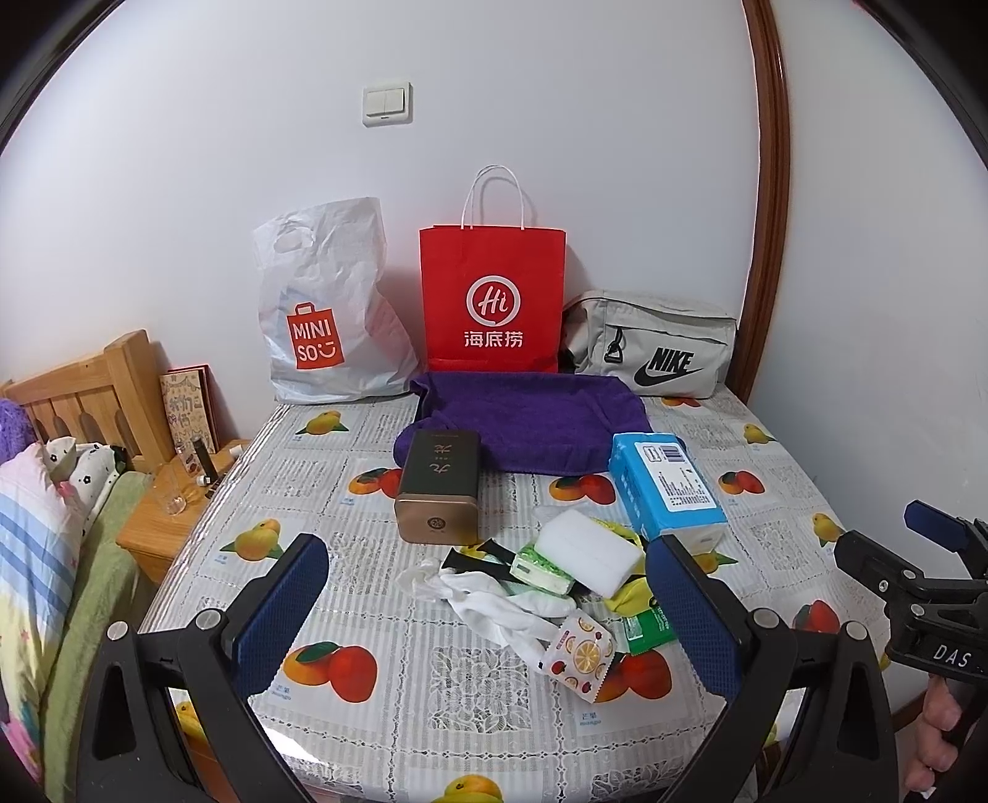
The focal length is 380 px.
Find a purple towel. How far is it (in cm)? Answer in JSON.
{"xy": [525, 420], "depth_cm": 57.5}
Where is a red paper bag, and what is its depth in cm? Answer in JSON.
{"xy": [493, 297], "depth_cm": 58.0}
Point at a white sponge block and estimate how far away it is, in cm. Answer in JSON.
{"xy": [588, 550], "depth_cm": 29.1}
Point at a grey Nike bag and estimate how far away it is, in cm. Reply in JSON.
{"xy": [655, 346], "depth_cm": 61.3}
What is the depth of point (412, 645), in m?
0.283
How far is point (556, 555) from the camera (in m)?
0.297
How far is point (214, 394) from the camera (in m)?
0.759
